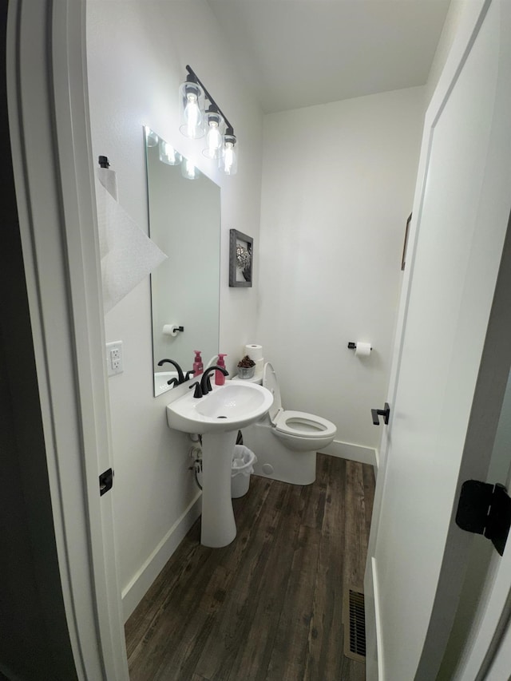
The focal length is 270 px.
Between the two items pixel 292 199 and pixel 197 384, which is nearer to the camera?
pixel 197 384

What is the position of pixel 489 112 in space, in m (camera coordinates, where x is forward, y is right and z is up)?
(0.47, 0.41, 0.40)

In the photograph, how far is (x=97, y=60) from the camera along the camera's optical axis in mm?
844

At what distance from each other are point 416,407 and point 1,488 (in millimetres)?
1039

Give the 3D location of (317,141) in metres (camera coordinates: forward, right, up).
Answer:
(2.10, 0.48, 1.56)

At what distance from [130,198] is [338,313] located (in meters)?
1.73

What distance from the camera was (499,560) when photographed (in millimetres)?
385

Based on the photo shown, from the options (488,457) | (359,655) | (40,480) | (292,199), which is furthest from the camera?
(292,199)

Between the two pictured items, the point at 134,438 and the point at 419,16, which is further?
the point at 419,16

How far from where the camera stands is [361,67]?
1710mm

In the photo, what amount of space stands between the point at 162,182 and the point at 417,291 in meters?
1.14

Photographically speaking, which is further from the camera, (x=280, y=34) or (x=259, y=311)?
(x=259, y=311)

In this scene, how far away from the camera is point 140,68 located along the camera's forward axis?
3.31 ft

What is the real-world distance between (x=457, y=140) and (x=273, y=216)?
5.96 feet

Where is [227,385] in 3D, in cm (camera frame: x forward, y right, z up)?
(172, -18, -29)

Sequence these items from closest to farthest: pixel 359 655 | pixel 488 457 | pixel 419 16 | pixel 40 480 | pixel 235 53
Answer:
pixel 488 457 → pixel 40 480 → pixel 359 655 → pixel 419 16 → pixel 235 53

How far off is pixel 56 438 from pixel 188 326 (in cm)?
103

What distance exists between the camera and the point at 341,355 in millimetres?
2291

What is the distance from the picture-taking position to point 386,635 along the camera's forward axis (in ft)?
2.72

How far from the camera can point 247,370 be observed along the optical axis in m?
2.08

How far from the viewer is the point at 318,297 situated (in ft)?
7.50

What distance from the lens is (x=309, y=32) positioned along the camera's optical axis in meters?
1.49

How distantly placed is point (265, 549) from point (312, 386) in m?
1.28
